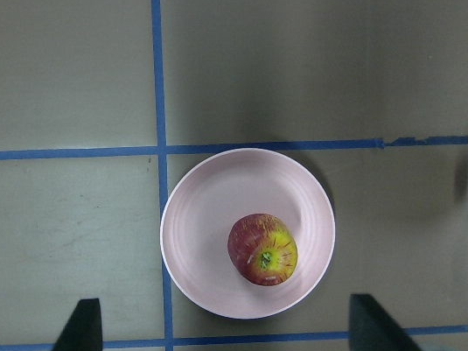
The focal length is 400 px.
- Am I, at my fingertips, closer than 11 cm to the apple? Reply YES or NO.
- NO
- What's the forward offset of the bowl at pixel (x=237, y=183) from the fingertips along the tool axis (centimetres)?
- 30.9 cm
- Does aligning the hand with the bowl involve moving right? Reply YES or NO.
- YES
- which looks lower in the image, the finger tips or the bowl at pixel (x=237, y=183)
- the finger tips
